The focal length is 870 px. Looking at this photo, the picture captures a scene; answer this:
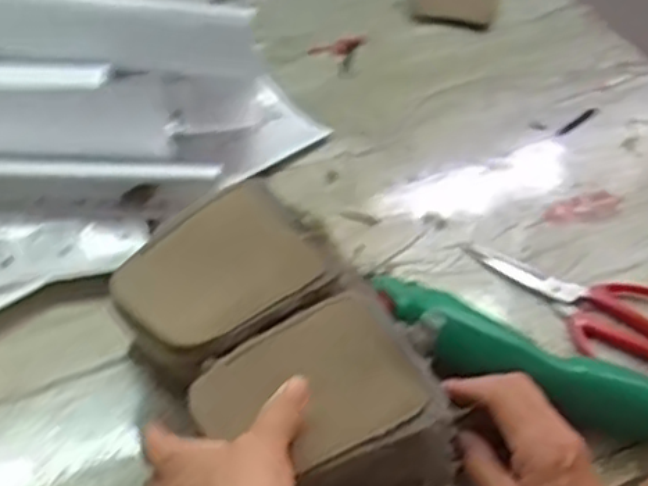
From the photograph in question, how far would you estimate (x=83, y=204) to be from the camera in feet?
2.176

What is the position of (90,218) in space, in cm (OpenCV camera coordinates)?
(-17.3, -1.8, 65.0)

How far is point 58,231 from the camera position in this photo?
63.1 cm

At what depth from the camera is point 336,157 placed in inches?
30.13

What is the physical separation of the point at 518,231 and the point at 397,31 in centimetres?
31.6

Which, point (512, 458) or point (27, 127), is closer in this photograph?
point (512, 458)

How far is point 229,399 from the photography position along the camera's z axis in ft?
1.579

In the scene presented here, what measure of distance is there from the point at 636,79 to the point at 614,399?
41.1 centimetres

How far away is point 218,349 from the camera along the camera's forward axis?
0.505 m

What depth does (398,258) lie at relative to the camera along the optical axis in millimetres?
672

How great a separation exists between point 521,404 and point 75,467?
0.911 ft

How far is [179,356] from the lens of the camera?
496mm

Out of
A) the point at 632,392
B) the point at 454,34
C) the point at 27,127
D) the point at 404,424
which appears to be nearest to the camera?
the point at 404,424

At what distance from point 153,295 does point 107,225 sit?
149 mm

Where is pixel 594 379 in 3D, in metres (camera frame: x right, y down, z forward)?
(0.175, 0.088, 0.557)

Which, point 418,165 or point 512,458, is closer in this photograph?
point 512,458

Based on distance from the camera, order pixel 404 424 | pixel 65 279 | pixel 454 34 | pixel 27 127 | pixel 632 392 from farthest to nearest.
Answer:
pixel 454 34
pixel 27 127
pixel 65 279
pixel 632 392
pixel 404 424

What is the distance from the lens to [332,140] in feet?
2.517

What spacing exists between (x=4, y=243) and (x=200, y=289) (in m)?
0.187

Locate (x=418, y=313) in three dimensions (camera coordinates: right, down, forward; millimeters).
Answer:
(63, 47, 580)

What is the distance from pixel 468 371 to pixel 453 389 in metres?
0.039

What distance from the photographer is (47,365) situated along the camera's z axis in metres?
0.586
